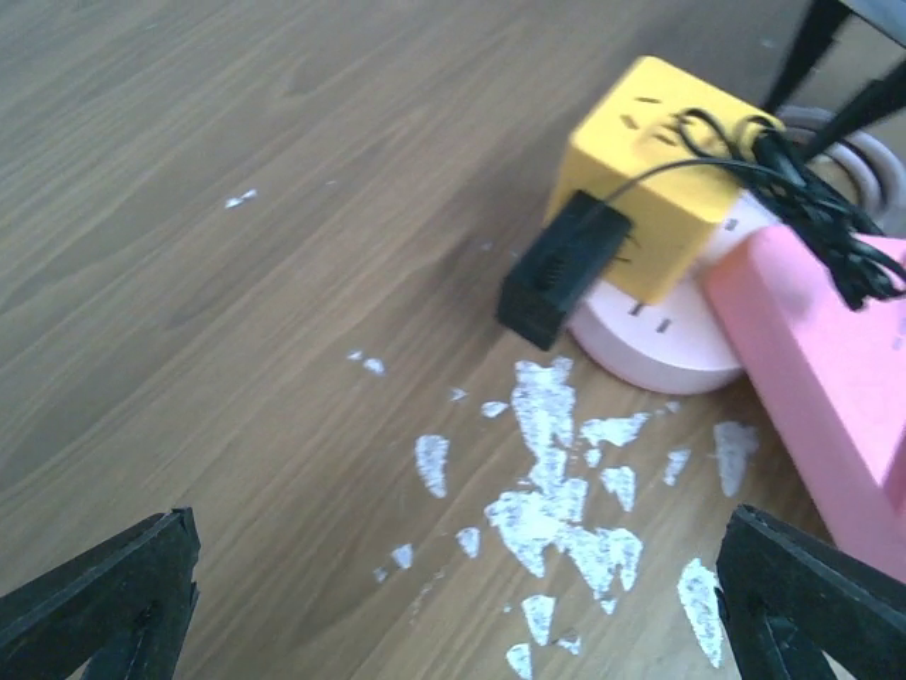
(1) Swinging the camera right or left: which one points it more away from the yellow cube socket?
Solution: left
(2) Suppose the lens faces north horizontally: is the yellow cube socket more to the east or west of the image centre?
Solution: east
